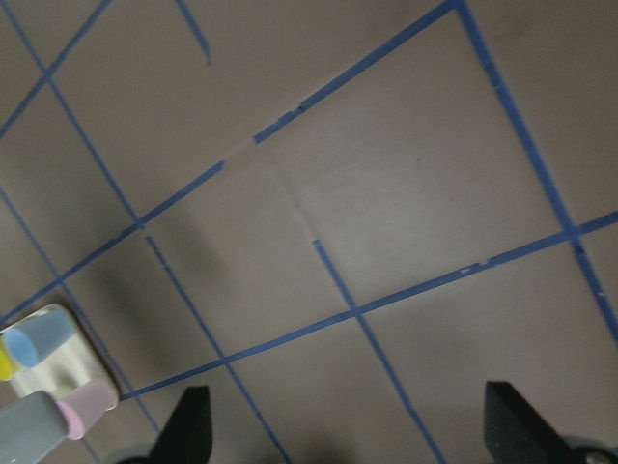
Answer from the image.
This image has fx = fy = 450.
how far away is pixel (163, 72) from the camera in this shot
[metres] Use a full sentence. Pixel (163, 72) lies at roughly 0.536 meters from the camera.
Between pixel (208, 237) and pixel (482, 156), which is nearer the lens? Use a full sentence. Looking at pixel (482, 156) and pixel (208, 237), the camera sits closer to pixel (482, 156).
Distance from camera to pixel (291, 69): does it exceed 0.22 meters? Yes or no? Yes.
